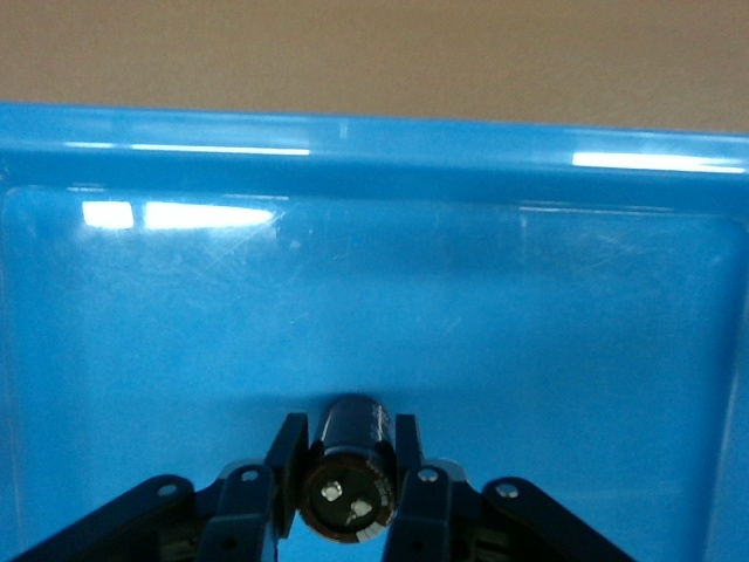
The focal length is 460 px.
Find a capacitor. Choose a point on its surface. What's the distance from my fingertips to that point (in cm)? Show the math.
Where the fingertips would meet: pixel (349, 457), depth: about 16.4 cm
Capacitor: pixel (346, 494), depth: about 12.7 cm
Forward = object depth - fingertip depth = 12.7 - 16.4 = -3.7 cm
Right of the fingertips: about 0.2 cm
Down from the fingertips: about -0.4 cm
Distance = sqrt(forward^2 + right^2 + down^2) = sqrt((-3.7)^2 + 0.2^2 + (-0.4)^2) = 3.7 cm
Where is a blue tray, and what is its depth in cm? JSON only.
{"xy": [531, 287], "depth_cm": 17.5}
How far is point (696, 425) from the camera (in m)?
0.184
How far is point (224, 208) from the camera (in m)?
0.167
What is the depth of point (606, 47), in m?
0.164
